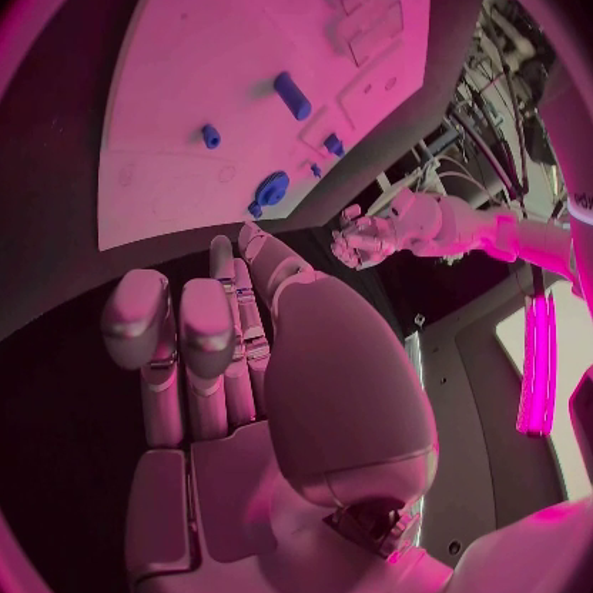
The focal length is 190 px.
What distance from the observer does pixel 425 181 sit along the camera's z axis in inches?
52.67

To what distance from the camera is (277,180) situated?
279mm

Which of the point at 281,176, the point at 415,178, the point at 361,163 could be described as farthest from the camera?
the point at 415,178

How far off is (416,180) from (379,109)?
1.56 metres

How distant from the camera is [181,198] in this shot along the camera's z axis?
0.19m

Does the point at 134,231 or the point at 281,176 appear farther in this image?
the point at 281,176

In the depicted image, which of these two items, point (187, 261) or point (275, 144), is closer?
point (275, 144)

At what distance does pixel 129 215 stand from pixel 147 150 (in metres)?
0.07

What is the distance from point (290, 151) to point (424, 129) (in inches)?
21.74

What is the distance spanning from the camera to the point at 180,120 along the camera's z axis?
0.374ft

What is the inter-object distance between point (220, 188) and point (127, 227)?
123 millimetres

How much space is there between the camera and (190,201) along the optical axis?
20.8 cm

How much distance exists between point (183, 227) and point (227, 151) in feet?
0.36

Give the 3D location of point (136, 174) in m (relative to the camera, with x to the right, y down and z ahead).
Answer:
(-0.143, -0.090, 0.123)

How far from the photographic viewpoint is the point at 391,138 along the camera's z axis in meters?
0.42

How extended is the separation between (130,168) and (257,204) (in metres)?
0.21

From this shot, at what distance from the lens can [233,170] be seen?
8.44 inches

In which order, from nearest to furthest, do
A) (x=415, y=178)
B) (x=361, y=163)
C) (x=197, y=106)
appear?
(x=197, y=106) → (x=361, y=163) → (x=415, y=178)

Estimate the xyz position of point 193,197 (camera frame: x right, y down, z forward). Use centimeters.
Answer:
(-12.7, -10.0, 20.5)

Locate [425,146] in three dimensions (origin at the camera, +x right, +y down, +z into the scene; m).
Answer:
(0.883, -0.826, 0.993)

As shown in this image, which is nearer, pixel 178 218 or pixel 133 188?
pixel 133 188

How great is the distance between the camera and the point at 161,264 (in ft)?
0.87

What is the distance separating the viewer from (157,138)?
11.2 cm
